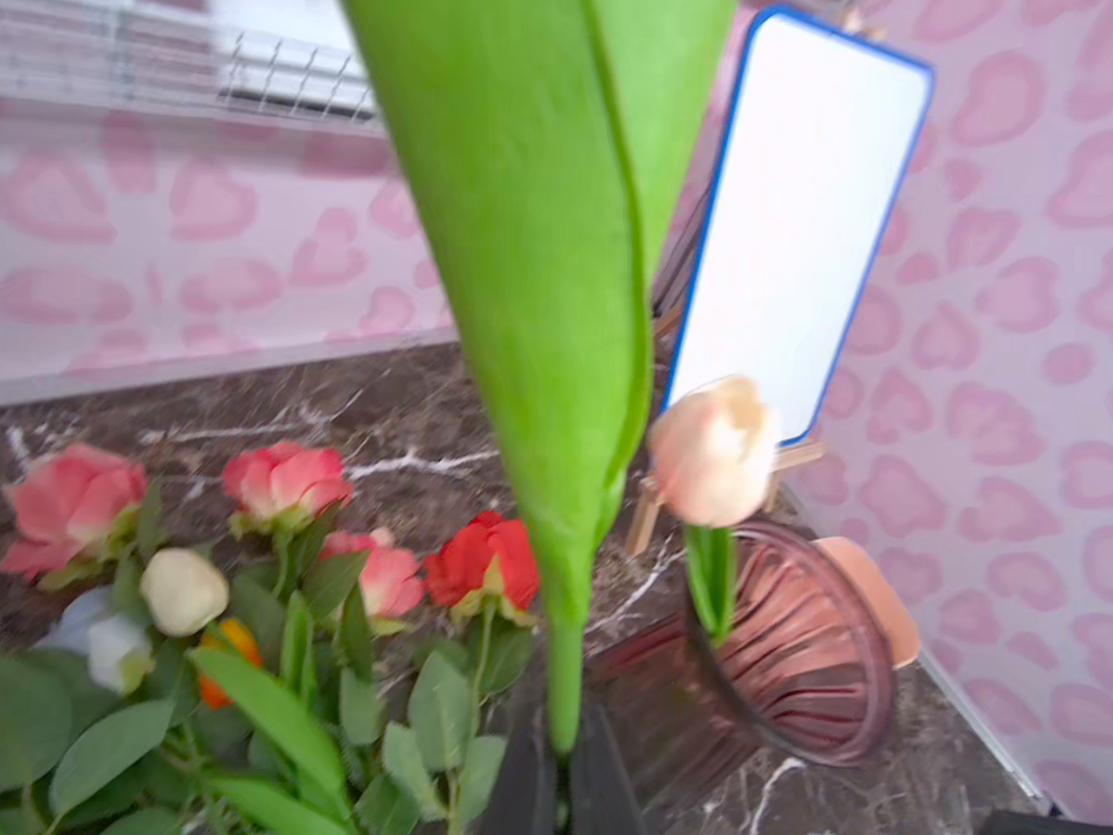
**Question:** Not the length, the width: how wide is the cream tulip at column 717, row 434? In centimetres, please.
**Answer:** 3.6 cm

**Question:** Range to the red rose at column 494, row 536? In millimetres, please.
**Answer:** 384 mm

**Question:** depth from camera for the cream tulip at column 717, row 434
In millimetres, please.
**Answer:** 148 mm

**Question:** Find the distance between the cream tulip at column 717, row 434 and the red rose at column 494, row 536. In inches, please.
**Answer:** 10.3 in

